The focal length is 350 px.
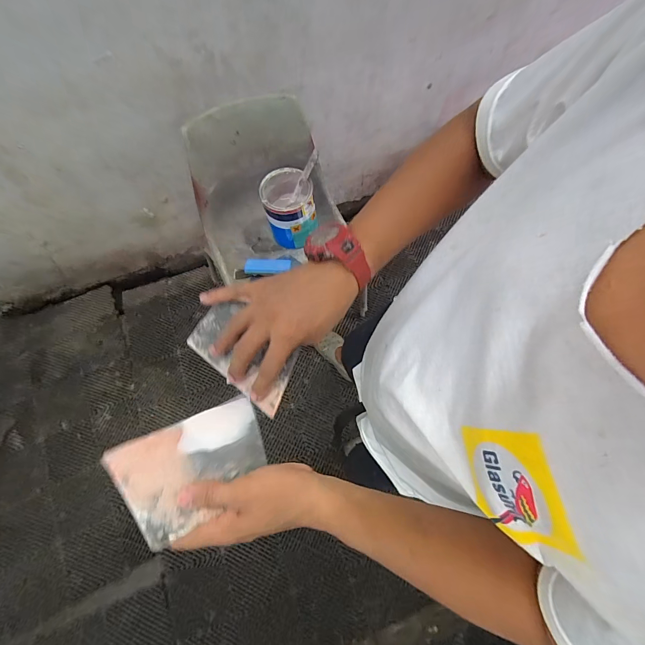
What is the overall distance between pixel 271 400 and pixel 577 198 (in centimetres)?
32.4

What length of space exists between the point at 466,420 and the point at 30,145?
141.2 centimetres

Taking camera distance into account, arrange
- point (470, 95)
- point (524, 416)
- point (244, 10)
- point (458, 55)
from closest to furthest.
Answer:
point (524, 416) < point (244, 10) < point (458, 55) < point (470, 95)

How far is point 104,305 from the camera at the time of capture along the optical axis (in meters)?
1.60

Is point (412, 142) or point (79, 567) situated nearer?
point (79, 567)

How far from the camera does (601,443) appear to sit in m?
0.19

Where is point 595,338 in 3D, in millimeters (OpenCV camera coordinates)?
(144, 8, 183)

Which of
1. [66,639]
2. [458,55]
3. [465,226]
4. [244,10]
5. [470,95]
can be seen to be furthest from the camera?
[470,95]

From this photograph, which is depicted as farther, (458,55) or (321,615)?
(458,55)

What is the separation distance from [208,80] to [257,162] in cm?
28.4

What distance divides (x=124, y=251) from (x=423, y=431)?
1636 mm

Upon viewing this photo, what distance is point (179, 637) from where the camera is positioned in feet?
3.77

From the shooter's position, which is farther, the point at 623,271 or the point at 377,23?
the point at 377,23

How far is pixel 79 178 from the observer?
120.1cm

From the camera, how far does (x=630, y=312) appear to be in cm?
18.3

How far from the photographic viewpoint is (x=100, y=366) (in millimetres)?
1522

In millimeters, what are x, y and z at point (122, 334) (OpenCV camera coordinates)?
(-913, 53, 1590)

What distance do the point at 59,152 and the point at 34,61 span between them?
0.27 m

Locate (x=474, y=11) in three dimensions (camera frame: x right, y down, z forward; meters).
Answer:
(0.533, -1.093, 1.222)

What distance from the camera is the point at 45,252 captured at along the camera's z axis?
4.654 feet

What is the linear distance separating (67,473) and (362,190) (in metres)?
1.81

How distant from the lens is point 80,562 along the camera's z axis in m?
1.24

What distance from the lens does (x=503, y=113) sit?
315 millimetres
